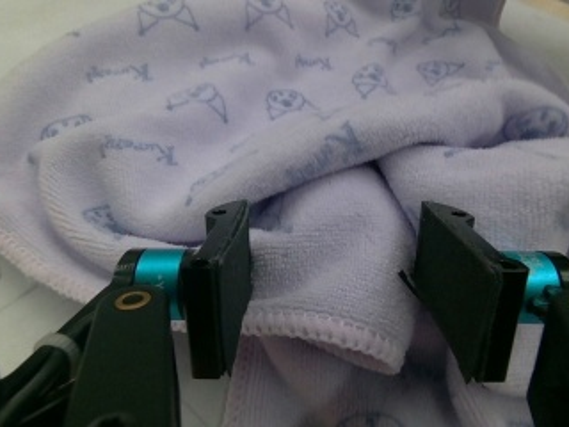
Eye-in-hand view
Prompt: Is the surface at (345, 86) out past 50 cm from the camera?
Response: no

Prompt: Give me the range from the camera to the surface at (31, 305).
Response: 12.1 cm

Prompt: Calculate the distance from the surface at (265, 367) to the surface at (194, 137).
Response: 9.4 cm

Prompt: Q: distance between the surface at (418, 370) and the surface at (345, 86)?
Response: 15.1 cm

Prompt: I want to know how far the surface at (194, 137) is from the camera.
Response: 15.5 cm

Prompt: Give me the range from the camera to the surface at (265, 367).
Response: 10.2 cm

